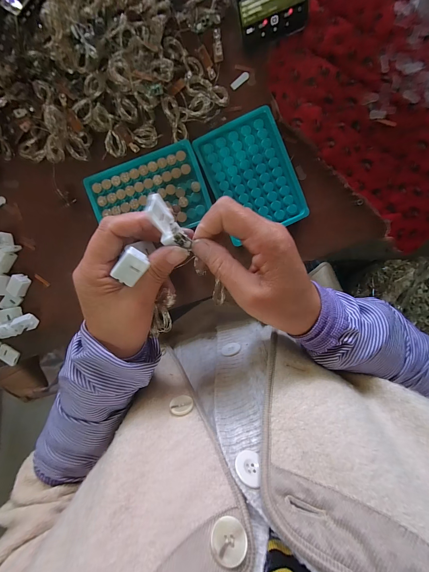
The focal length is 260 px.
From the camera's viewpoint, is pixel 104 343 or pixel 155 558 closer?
pixel 155 558

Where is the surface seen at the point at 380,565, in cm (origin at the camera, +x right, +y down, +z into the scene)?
(8.7, 14.6, 13.3)

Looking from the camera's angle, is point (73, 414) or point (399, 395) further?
point (73, 414)

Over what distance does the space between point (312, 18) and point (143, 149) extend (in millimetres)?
241

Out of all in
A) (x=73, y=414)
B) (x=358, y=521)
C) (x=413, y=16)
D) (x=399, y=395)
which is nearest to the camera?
(x=358, y=521)

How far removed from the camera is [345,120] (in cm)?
29.6

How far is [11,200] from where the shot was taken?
0.33m

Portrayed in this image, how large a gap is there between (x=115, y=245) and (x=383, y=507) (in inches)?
9.64

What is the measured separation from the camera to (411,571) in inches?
5.05

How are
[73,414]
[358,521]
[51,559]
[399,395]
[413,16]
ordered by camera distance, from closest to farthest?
[358,521], [51,559], [399,395], [73,414], [413,16]

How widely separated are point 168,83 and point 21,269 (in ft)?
0.95

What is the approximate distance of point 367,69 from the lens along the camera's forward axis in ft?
0.95

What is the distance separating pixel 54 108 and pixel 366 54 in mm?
350

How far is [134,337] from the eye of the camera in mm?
220

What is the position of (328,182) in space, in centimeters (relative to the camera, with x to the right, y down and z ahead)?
(13.7, -12.4, 30.7)

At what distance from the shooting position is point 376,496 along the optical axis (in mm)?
156

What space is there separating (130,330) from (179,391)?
0.302ft

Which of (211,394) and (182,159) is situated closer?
(211,394)

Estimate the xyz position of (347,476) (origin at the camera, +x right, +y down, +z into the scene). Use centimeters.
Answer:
(8.7, 12.5, 16.7)

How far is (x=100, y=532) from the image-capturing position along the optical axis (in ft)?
0.55

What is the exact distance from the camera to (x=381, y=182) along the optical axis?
299 millimetres

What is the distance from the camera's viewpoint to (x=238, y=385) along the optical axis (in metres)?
0.26

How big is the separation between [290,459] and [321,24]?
43.8 cm
